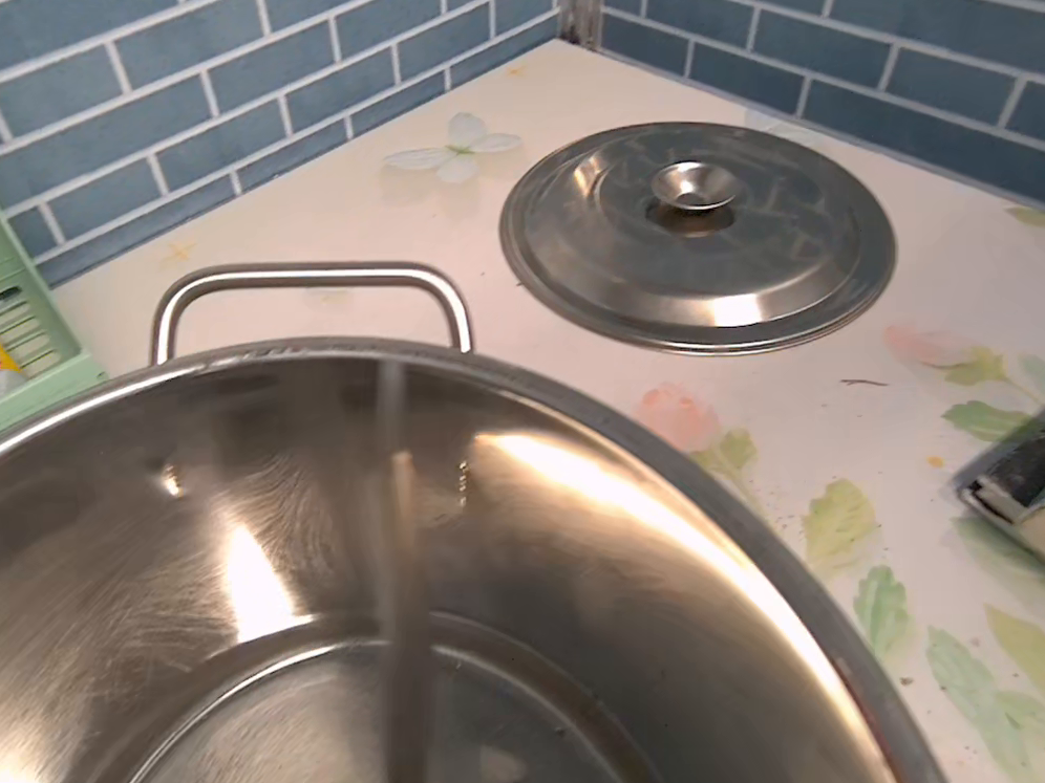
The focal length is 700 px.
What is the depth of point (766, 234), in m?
0.463
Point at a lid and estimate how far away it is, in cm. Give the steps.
Location: (694, 237)
Edge pixels: (502, 237), (893, 237)
Size in the image = 893 - 502 = 391 px
True size ≈ 25.8 cm
Distance = focal length · true size / size in the image = 700 · 25.8 / 391 = 46.2 cm
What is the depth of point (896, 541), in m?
0.334
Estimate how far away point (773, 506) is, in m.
0.353
